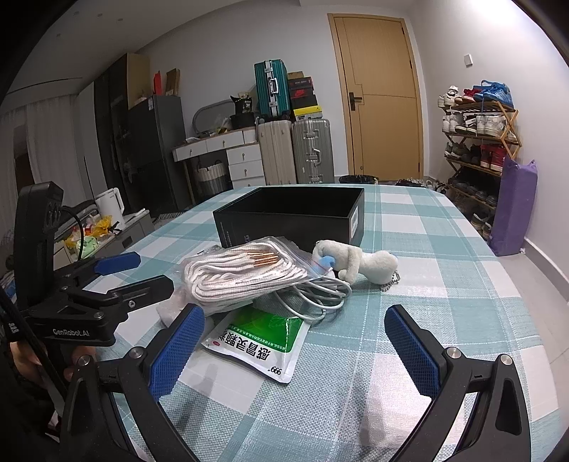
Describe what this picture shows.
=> A black gripper with blue pads reaches over a checked tablecloth holding a bundle of white cord in clear plastic, a green and white packet, a white plush item and a black box, with suitcases, a door and a shoe rack in the room behind.
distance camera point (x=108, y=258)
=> Approx. 6.9 inches.
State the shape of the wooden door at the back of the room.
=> The door is a tall, upright rectangle.
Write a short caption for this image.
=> A gripper over a table of assorted items in a lived-in room.
